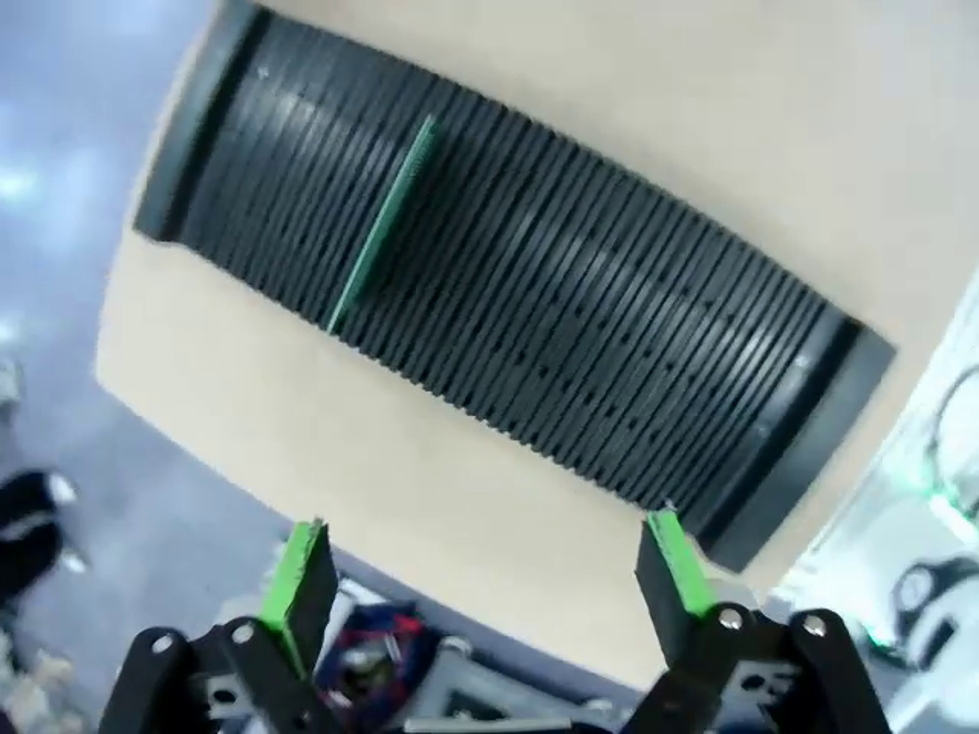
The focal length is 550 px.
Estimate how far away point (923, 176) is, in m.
0.278
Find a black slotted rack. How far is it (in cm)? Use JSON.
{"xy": [552, 294], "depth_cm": 32.2}
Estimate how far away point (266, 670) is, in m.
0.082
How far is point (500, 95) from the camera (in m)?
0.316
